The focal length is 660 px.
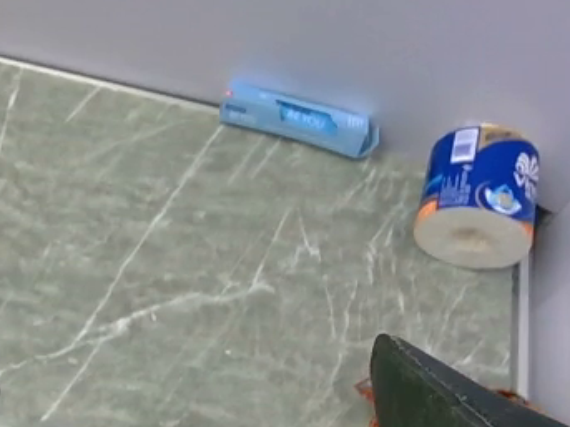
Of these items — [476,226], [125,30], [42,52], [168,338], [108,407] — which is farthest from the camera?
[42,52]

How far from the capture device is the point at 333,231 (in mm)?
682

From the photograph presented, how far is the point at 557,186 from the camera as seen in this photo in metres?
0.73

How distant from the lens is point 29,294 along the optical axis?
58.5 cm

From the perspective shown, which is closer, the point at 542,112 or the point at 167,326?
the point at 167,326

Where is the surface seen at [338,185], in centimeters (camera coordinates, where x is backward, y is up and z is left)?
(-71.5, 2.9, -5.5)

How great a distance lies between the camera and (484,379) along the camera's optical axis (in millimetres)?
628

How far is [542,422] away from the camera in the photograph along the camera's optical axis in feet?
0.31

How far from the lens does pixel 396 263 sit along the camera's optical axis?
2.219 feet

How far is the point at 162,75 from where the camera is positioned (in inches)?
28.53

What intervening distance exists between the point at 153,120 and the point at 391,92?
252mm

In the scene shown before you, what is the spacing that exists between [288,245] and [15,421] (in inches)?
12.10

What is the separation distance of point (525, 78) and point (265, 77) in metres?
0.25

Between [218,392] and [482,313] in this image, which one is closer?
[218,392]

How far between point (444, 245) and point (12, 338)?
0.42 metres

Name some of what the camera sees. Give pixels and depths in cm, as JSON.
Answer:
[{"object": "blue-and-white roll", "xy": [479, 196], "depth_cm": 61.5}]

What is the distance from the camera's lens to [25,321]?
57.1 cm

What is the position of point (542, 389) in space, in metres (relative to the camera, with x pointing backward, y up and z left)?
(-0.658, -0.173, -0.250)
